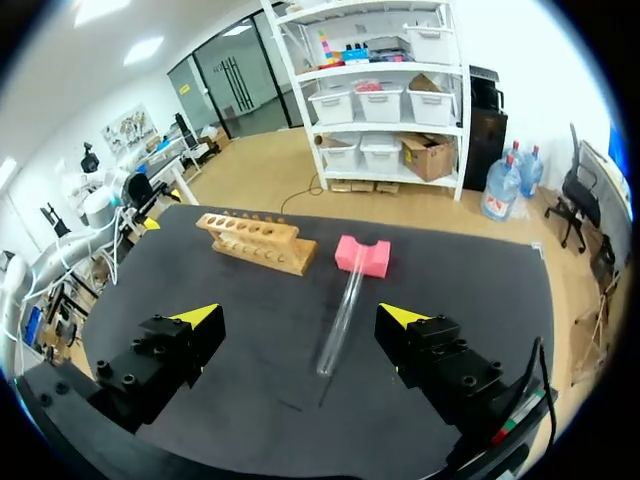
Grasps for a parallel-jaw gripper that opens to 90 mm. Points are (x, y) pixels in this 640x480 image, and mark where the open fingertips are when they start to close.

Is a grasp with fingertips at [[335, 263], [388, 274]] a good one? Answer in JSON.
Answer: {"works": true}

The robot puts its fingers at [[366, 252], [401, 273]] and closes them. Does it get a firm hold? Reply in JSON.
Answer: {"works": false, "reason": "slips"}

